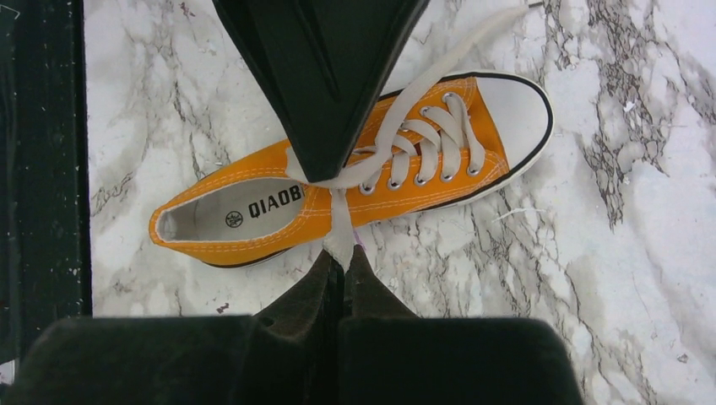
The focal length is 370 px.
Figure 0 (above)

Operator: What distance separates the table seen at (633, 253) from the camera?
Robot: 26.3 cm
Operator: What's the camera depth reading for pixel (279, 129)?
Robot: 26.6 cm
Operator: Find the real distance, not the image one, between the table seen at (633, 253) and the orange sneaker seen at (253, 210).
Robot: 27.1 cm
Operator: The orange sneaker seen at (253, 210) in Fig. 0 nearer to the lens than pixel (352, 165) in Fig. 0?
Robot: No
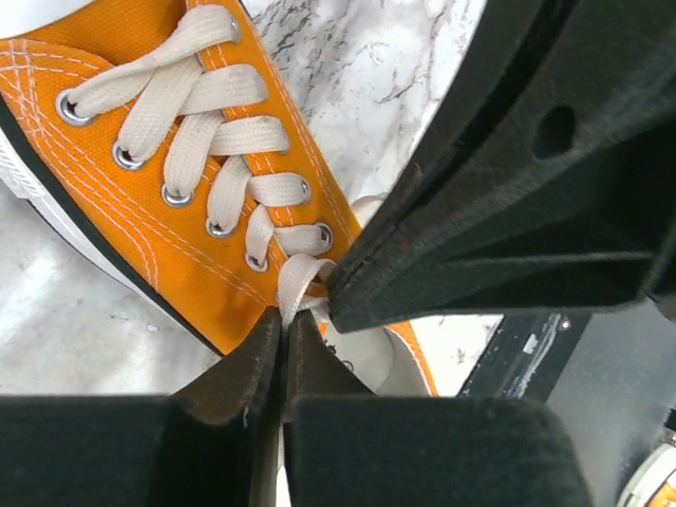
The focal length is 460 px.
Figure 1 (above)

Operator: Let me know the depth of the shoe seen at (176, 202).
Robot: 13.3 cm
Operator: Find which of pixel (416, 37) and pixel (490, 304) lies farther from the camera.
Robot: Pixel (416, 37)
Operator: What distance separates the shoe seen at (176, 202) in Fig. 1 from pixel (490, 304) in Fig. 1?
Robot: 9.4 cm
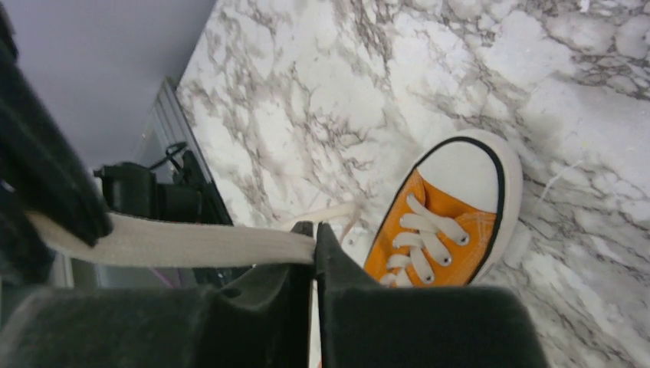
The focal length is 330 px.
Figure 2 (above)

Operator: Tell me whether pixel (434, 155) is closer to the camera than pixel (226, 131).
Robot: Yes
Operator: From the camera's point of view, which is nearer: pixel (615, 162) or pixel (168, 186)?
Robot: Pixel (615, 162)
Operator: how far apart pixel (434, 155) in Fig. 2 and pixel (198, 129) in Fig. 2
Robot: 43.3 cm
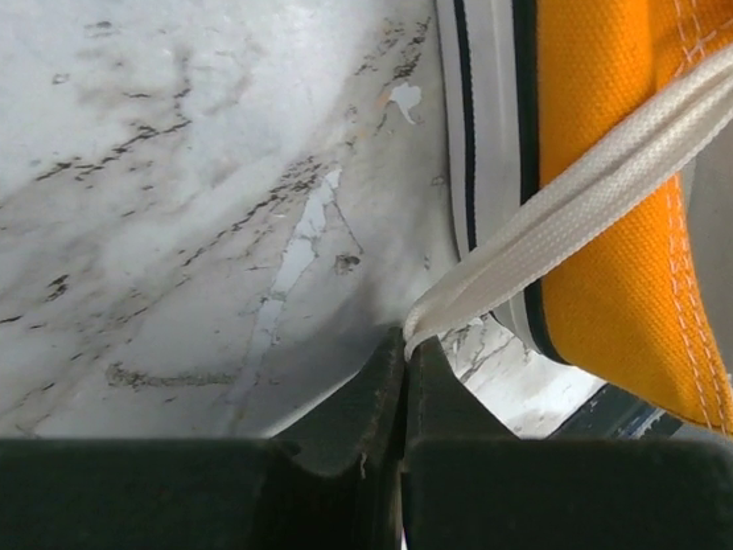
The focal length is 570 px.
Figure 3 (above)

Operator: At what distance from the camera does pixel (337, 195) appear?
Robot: 12.0 cm
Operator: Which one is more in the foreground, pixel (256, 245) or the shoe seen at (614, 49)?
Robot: The shoe seen at (614, 49)
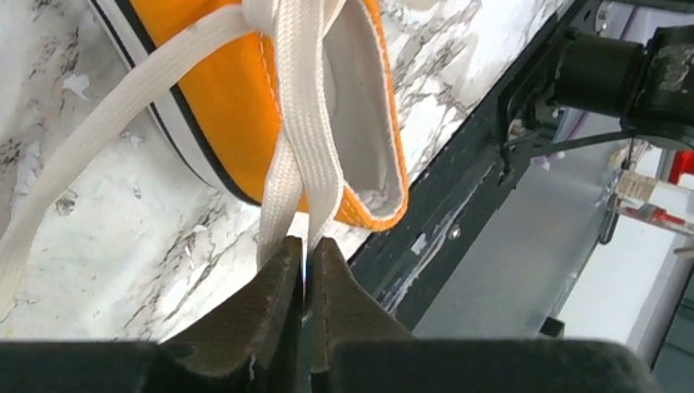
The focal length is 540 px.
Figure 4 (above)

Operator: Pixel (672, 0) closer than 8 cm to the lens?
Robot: No
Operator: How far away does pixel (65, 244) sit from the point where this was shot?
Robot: 17.1 cm
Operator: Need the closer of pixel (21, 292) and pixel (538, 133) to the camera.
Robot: Pixel (21, 292)
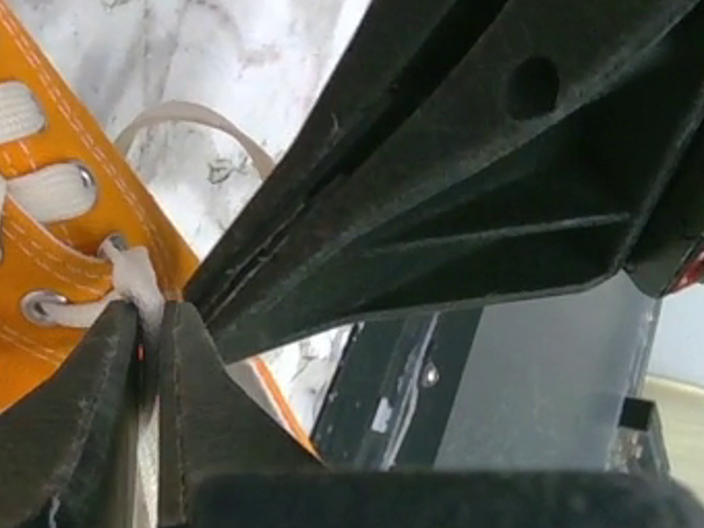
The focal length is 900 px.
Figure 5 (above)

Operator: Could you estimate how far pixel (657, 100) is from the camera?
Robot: 14.0 cm
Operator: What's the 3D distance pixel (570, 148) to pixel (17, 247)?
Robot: 9.8 cm
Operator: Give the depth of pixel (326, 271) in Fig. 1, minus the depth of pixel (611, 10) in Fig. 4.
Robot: -42.0 cm
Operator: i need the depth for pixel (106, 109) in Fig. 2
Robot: 63.5 cm
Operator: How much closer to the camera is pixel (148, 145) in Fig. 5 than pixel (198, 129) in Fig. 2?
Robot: 28.4 cm
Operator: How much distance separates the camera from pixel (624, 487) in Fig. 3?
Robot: 3.1 cm
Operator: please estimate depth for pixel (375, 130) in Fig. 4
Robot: 17.6 cm
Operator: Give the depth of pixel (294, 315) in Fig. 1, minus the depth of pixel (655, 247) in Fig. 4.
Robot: -238.3 cm
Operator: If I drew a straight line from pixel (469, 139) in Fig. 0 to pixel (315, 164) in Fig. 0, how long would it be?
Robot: 11.0 cm
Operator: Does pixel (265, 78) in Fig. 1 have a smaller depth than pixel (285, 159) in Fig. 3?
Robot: No
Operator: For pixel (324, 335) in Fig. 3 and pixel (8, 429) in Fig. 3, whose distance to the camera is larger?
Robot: Pixel (324, 335) in Fig. 3
